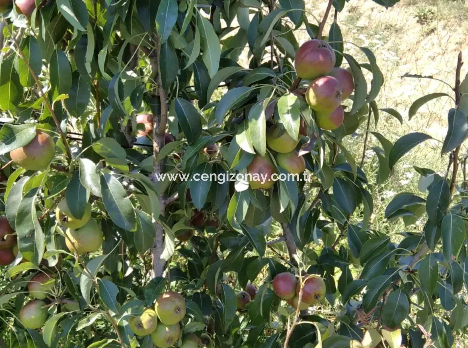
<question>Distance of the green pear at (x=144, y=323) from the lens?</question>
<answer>123.6 cm</answer>
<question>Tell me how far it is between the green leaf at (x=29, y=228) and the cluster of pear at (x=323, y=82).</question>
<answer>50.1 cm</answer>
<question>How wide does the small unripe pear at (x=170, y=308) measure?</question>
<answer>5.3 cm</answer>
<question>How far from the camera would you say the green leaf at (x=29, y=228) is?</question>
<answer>110.8 cm</answer>
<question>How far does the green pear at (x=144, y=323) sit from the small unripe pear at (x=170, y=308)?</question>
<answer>5.1 cm</answer>
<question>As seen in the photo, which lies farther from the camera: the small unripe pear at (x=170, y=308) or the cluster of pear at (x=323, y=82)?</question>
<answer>The small unripe pear</answer>
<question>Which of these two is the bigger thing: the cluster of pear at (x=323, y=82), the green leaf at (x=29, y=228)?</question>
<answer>The cluster of pear</answer>
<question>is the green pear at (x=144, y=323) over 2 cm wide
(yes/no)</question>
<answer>Yes</answer>
